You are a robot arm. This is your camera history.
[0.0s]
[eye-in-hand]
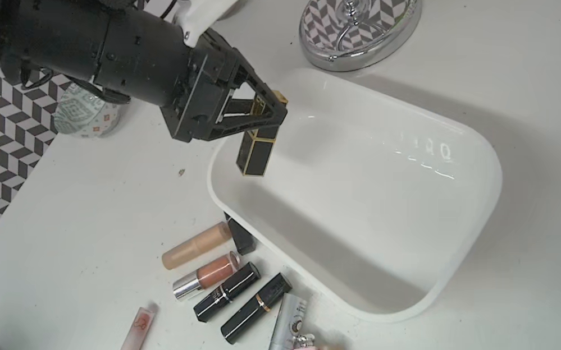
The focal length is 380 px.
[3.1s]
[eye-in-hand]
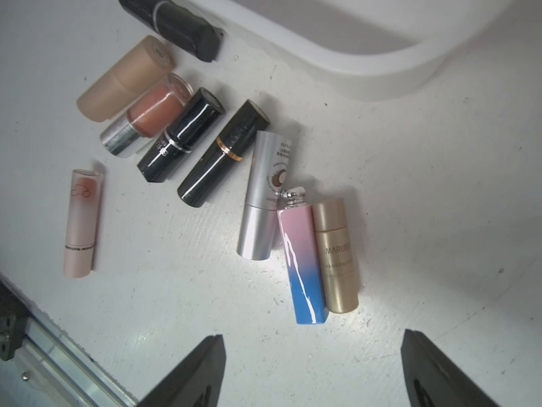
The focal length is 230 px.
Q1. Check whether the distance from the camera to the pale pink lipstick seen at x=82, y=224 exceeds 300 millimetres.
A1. No

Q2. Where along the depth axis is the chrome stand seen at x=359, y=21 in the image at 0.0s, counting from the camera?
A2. About 469 millimetres

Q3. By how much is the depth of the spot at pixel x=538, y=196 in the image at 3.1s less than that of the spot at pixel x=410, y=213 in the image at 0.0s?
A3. 258 millimetres

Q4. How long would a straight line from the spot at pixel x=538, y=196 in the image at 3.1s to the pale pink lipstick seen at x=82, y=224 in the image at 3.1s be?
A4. About 324 millimetres

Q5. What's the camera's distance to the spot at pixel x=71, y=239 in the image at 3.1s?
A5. About 220 millimetres

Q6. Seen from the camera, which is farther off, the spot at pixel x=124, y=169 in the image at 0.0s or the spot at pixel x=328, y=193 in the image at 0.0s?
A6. The spot at pixel x=124, y=169 in the image at 0.0s

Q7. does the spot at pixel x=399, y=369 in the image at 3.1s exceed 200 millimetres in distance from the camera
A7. No

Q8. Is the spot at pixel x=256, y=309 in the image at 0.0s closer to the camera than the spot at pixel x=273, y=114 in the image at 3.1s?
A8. No

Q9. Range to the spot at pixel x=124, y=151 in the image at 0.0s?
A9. About 535 millimetres

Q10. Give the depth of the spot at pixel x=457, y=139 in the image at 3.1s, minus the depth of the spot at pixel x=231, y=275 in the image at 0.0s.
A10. -267 millimetres

